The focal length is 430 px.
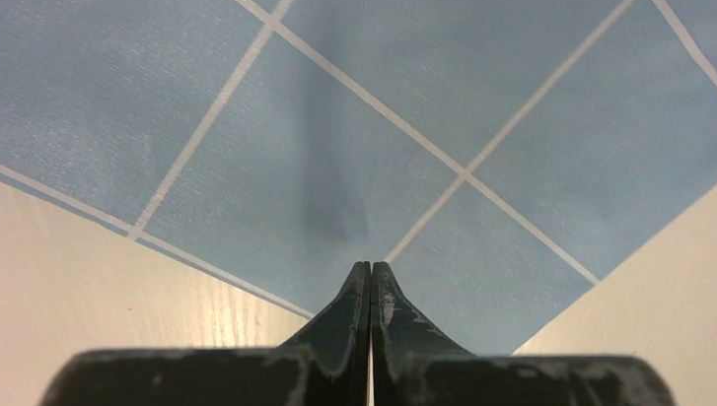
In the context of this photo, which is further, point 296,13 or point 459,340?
point 459,340

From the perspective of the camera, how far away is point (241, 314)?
180mm

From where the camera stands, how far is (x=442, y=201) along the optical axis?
16.2 cm

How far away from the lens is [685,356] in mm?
230

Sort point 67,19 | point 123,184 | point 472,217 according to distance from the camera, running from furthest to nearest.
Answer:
point 472,217, point 123,184, point 67,19

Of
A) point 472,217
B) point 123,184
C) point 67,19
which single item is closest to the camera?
point 67,19

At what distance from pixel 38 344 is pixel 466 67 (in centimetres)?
19.9

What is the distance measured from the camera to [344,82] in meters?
0.136

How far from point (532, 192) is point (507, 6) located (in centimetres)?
6.9

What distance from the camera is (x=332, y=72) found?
5.28 inches

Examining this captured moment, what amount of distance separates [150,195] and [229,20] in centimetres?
6.6

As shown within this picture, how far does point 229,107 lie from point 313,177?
0.117ft

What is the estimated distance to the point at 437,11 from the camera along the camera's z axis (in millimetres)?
128

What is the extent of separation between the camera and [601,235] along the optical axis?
0.178m

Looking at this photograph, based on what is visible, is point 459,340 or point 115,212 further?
point 459,340

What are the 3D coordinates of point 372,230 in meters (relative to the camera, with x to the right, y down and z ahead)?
(0.006, 0.011, 0.165)

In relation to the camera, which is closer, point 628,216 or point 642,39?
point 642,39

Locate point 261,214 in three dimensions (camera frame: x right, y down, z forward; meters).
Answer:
(-0.035, 0.004, 0.157)

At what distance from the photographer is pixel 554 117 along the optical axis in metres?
0.148

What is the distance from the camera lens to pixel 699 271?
19.6 centimetres

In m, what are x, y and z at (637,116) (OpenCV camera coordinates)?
(0.102, -0.032, 0.151)

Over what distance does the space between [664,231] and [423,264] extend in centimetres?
10.8

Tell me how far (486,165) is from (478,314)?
3.03 inches
